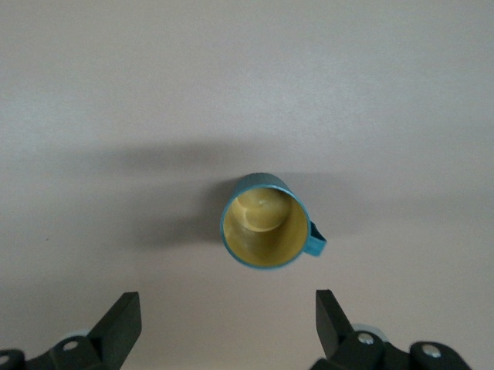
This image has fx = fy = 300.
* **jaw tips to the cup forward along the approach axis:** 20.8 cm
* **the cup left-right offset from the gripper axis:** 3.5 cm right
